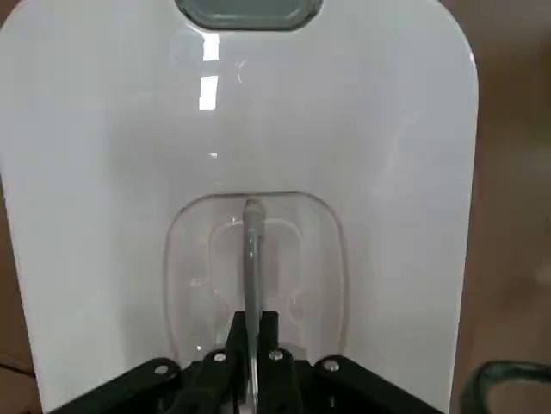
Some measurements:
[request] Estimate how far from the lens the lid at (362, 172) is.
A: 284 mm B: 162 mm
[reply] B
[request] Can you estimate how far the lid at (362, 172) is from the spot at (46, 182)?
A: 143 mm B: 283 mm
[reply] A
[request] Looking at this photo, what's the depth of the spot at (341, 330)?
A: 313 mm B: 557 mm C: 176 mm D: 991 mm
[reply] C
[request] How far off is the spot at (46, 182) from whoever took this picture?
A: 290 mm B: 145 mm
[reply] B
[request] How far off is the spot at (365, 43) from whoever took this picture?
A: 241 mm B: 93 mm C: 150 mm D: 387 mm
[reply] C
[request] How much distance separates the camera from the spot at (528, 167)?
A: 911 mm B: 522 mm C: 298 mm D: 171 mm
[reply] B
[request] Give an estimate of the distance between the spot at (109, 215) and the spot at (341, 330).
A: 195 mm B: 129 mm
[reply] B
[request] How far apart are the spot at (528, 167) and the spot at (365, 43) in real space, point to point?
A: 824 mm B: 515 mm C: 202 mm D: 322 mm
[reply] B
